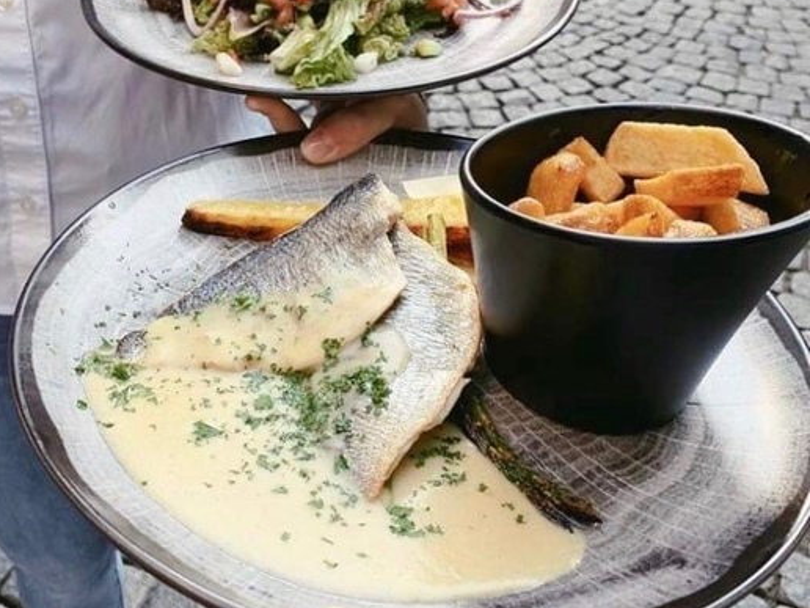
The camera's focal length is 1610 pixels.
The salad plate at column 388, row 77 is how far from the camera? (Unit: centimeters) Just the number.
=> 83.1
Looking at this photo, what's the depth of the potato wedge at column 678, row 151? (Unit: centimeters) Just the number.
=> 65.6
